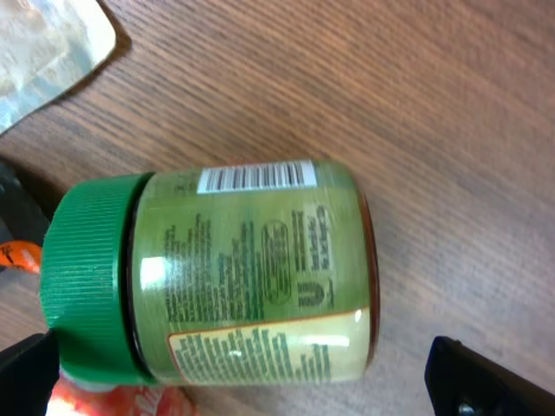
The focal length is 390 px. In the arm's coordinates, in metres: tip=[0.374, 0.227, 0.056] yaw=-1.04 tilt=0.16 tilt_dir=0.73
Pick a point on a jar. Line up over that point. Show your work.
Jar: at (209, 263)
Where the gripper would land: (240, 354)
Error right in the image: about -0.007 m
Error up in the image: about 0.025 m
Image right, in the arm's axes = (cos(yaw), sin(yaw)) = (cos(-1.04), sin(-1.04)) = (0.506, -0.862)
Image up, in the arm's axes = (-sin(yaw), cos(yaw)) = (0.862, 0.506)
Move = error right * image right + error up * image up = -0.007 * (0.506, -0.862) + 0.025 * (0.862, 0.506) = (0.018, 0.019) m
New position = tip + move = (0.374, 0.227) + (0.018, 0.019) = (0.392, 0.246) m
Length of the move = sqrt(0.018^2 + 0.019^2) = 0.026 m
Already lined up (within 0.02 m)? 0.026 >= 0.02, so no
